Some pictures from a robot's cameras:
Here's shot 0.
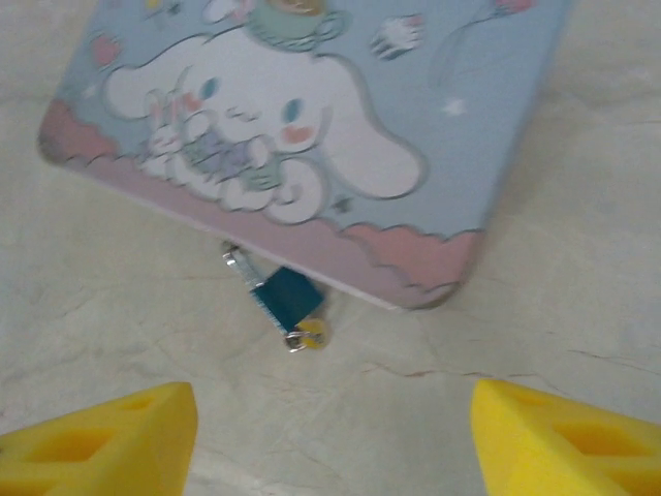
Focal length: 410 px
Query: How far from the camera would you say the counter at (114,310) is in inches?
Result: The counter at (114,310) sits about 9.0 inches away.
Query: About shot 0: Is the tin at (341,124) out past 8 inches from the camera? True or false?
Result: False.
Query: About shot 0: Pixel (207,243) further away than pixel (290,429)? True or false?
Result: True.
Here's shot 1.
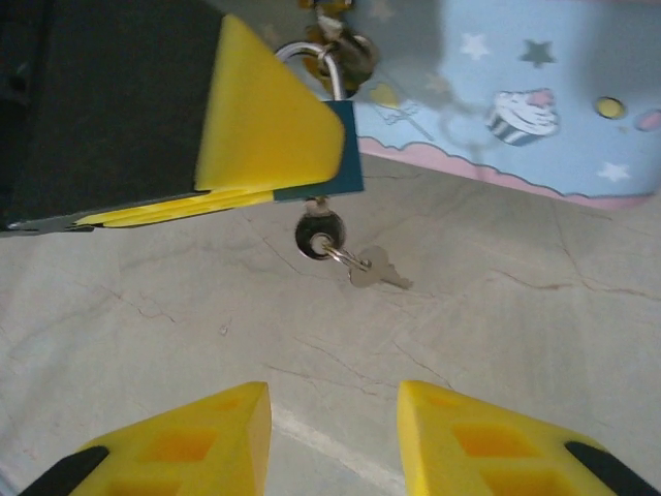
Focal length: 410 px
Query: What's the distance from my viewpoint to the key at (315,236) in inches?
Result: 4.7 inches.
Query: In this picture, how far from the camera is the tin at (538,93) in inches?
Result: Depth: 4.0 inches.
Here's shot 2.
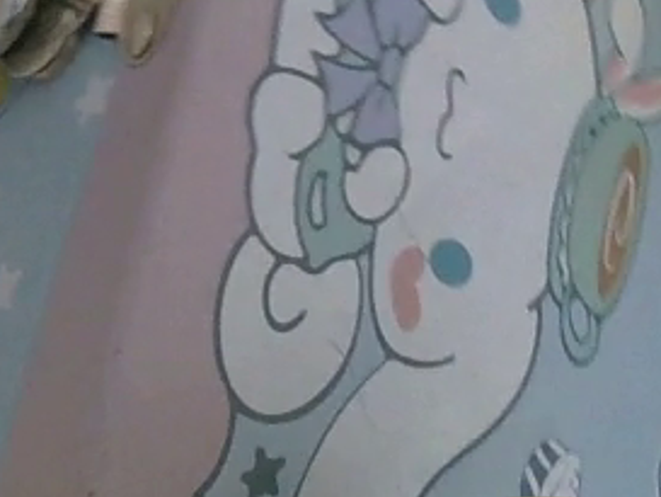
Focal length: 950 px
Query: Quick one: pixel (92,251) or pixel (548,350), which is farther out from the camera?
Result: It's pixel (548,350).
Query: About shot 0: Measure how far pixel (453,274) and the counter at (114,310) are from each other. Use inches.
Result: Close to 7.8 inches.
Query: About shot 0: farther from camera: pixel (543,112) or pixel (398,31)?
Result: Pixel (543,112), I'd say.
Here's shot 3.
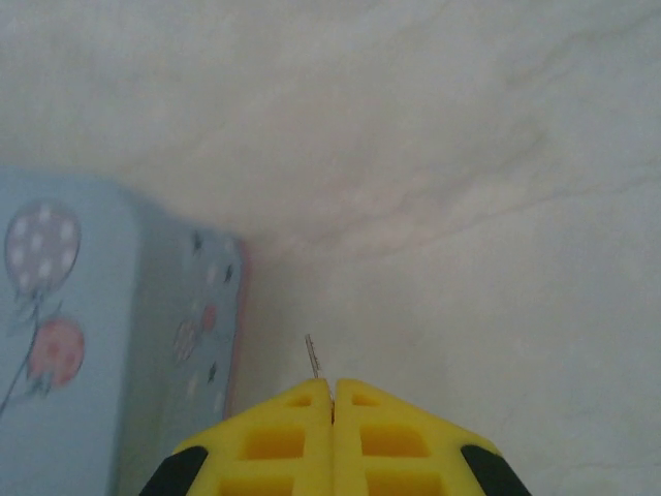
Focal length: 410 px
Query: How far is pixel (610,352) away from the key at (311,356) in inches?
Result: 4.0 inches or so.
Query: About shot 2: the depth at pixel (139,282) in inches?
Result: I'd say 3.2 inches.
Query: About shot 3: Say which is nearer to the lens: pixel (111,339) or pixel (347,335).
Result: Looks like pixel (111,339).
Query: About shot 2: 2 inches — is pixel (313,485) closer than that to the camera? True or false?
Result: False.
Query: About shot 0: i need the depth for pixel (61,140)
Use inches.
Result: Looks like 6.2 inches.
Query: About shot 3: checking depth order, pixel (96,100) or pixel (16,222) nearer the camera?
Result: Pixel (16,222), I think.
